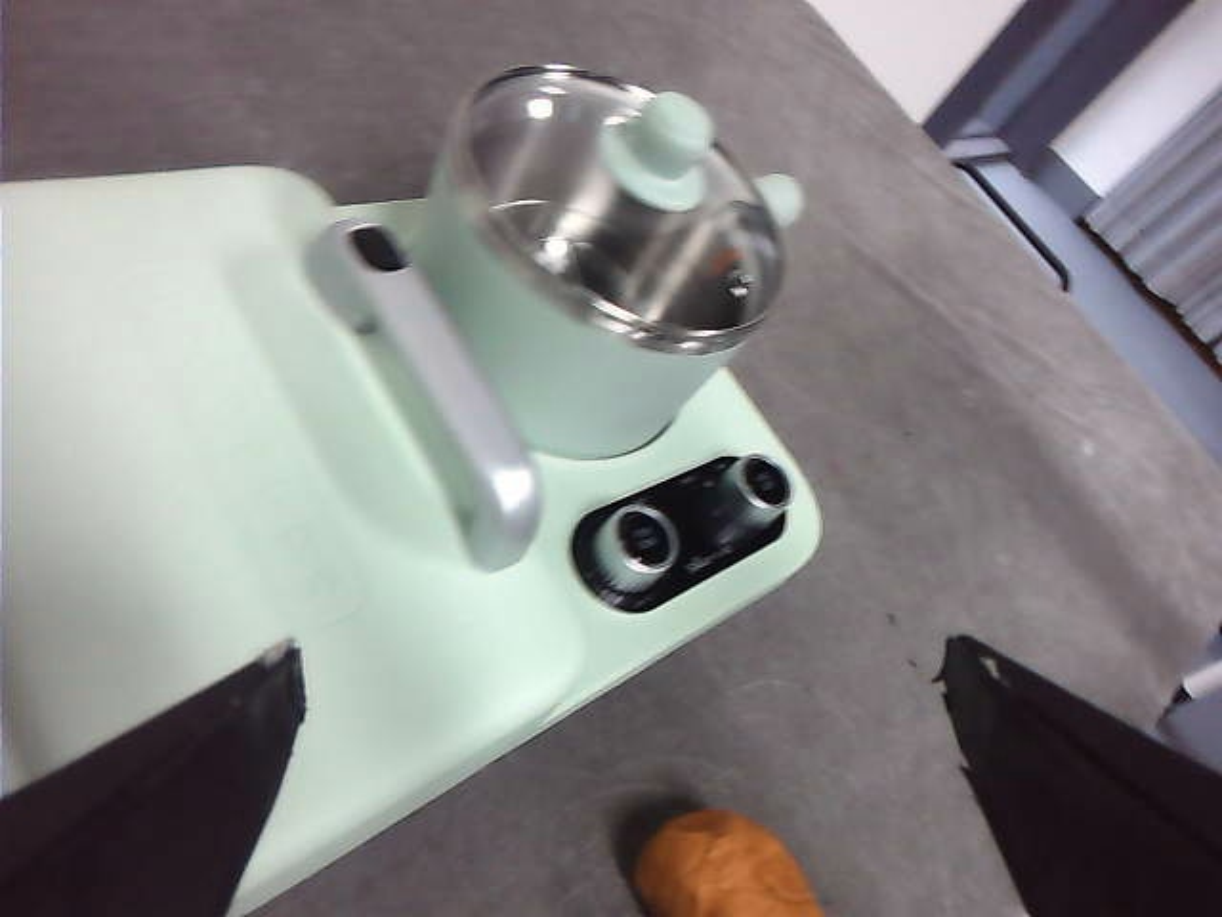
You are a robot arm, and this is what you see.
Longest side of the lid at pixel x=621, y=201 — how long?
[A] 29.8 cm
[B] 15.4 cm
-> [B] 15.4 cm
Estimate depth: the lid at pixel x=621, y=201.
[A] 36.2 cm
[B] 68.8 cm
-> [A] 36.2 cm
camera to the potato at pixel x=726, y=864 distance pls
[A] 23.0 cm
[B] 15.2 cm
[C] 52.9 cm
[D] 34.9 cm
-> [D] 34.9 cm
